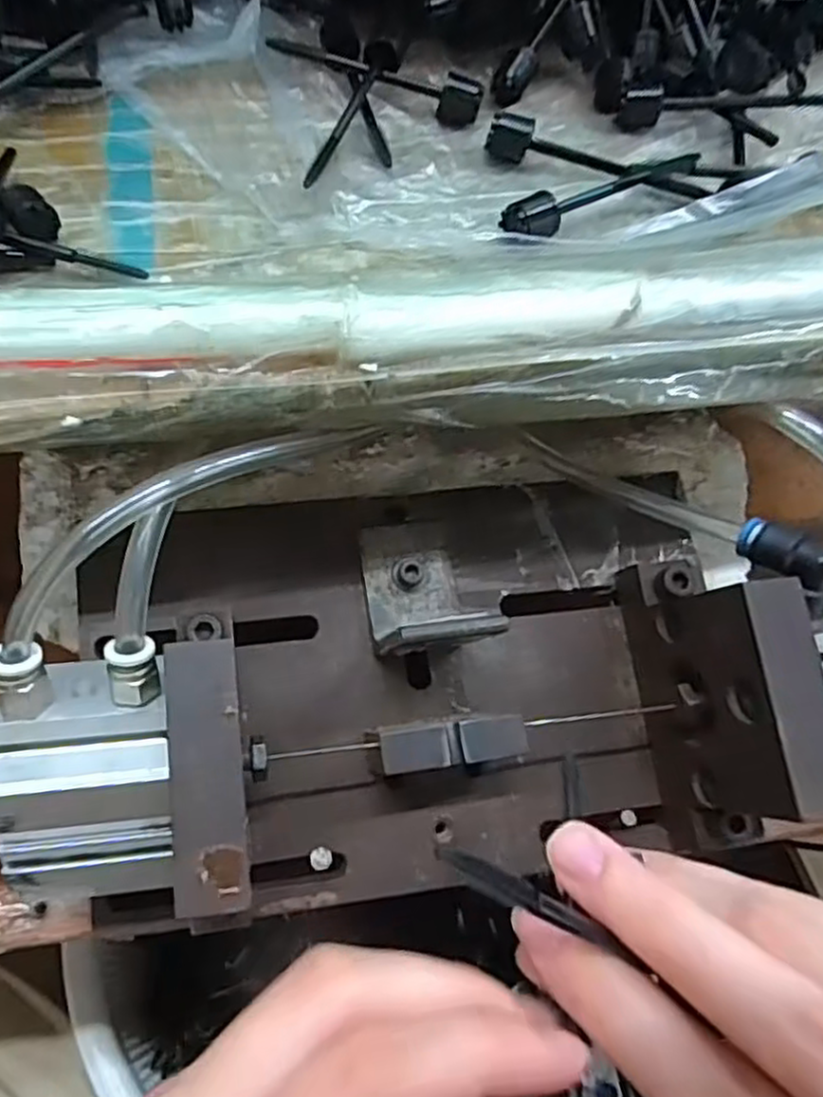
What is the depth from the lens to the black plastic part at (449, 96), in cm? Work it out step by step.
Opposite edges: (266, 37), (470, 124)
Real span across the view ≈ 8.8 cm
Span in pixels = √((470 - 266)² + (124 - 37)²) = 222 px
Focal length ≈ 720 px
Depth = focal length · real span / span in pixels = 720 · 8.8 / 222 = 28.5 cm
